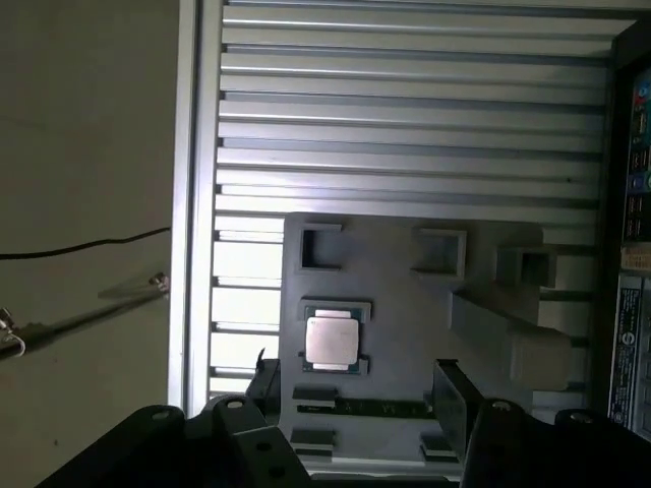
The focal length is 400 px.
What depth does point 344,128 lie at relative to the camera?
1.115ft

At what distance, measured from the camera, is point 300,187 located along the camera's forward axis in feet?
1.124

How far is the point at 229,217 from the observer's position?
0.344m

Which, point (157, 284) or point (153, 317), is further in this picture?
point (153, 317)

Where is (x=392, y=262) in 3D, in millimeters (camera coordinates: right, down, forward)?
(55, 12, 336)

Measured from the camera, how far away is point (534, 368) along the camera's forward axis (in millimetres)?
199

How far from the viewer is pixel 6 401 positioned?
47.87 inches

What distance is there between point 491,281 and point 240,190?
0.226 meters

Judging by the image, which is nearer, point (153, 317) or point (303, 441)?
point (303, 441)

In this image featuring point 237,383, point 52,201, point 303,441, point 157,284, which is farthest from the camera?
point 52,201

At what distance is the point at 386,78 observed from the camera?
338 millimetres

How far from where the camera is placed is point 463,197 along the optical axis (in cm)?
34.0

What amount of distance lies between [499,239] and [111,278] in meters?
1.156

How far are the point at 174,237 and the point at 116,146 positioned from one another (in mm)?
998

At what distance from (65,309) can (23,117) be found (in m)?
0.579

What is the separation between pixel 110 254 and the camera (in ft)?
3.868

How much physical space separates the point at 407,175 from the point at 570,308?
0.180m

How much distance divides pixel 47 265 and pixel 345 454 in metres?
1.200

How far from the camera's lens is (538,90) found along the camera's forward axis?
0.335 metres

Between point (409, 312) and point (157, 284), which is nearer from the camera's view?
point (409, 312)

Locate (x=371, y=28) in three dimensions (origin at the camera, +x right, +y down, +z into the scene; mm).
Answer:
(38, -185, 336)

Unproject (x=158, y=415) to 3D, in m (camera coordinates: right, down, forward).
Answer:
(-0.040, 0.040, 0.095)

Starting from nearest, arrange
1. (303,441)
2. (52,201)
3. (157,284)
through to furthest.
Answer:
(303,441) → (157,284) → (52,201)
